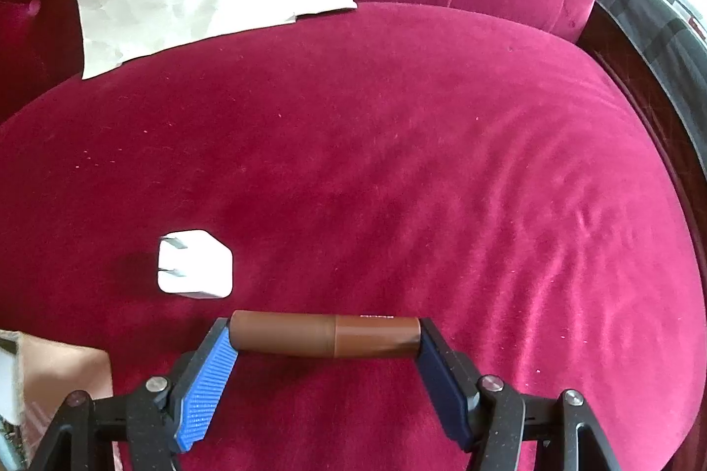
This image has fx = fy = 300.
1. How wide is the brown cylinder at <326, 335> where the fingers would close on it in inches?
0.6 in
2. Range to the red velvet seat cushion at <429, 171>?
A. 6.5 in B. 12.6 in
A
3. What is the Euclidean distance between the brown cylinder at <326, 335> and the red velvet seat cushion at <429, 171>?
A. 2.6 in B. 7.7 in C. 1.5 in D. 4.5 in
D
